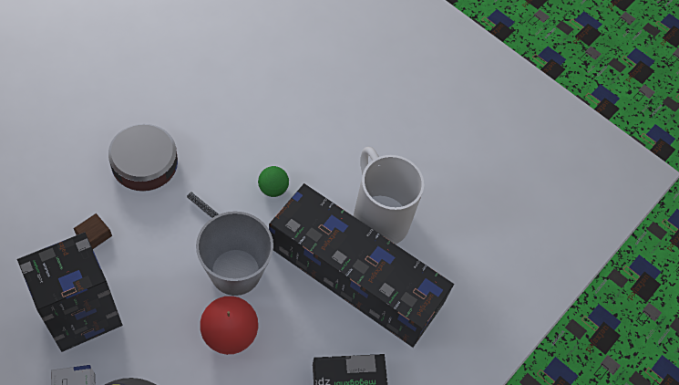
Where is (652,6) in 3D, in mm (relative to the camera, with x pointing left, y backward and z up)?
(-871, -2441, 517)

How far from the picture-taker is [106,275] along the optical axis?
1059 millimetres

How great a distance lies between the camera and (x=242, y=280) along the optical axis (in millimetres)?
992

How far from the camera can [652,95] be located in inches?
90.20

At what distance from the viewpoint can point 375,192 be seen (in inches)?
44.62

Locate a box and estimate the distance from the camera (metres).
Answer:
(70,291), 0.904 metres

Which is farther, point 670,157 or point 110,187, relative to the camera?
point 670,157

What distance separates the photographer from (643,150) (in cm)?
122.1

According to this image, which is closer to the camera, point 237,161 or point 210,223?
point 210,223

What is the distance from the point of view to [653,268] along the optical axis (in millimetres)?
2045

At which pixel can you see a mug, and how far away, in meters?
(388, 190), 1.127 meters

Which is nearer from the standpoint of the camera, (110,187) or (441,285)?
(441,285)

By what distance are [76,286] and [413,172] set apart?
41.4 cm

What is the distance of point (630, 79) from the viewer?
2.309 metres

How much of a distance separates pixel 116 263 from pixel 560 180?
594 millimetres

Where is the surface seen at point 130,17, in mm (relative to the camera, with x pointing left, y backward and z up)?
(298, -1250, 249)

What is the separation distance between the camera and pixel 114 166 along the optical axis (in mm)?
1094

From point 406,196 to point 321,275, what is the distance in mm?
154

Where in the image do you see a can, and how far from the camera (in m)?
[143,157], 1.102 m

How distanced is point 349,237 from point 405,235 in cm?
10.4
